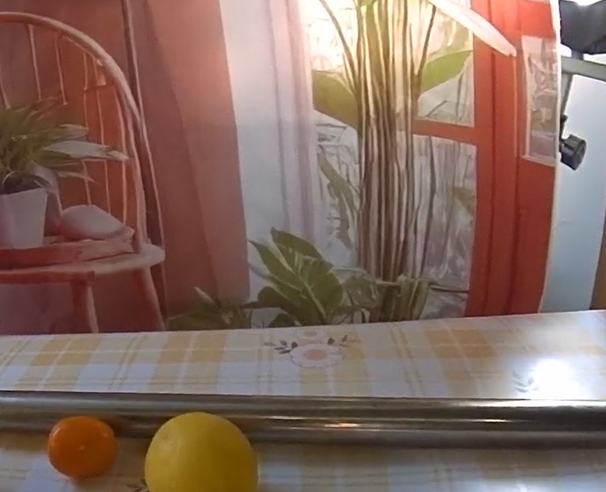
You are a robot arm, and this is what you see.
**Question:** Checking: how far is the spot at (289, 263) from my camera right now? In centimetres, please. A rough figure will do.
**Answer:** 74

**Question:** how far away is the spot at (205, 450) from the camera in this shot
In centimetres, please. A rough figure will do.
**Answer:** 25

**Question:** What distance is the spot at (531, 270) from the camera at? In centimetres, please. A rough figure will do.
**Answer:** 70

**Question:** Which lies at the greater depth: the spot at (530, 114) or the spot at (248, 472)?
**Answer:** spot at (530, 114)

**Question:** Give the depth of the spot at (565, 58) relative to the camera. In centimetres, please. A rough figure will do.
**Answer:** 80

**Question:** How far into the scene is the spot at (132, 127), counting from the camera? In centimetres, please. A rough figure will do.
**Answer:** 68

